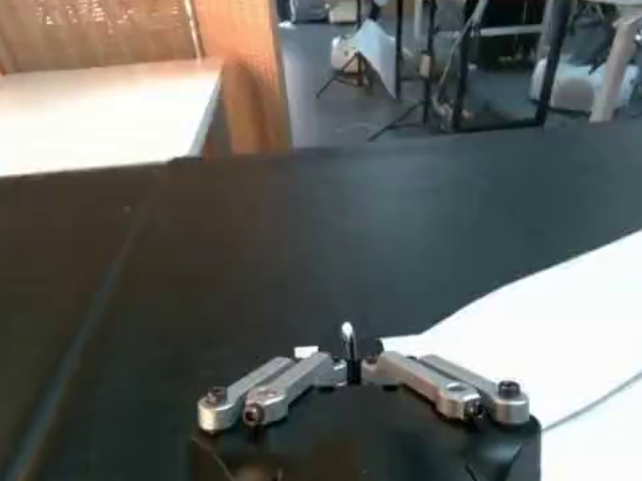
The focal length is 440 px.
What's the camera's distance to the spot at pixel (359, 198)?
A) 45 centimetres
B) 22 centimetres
A
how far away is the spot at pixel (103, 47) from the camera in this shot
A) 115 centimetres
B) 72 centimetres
A
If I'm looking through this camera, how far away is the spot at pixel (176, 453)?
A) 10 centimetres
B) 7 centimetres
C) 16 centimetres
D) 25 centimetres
D
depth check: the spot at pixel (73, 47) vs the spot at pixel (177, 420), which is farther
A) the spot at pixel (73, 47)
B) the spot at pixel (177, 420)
A
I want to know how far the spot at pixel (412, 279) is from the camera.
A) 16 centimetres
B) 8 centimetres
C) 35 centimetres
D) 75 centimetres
C
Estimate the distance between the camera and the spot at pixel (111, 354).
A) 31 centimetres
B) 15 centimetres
A
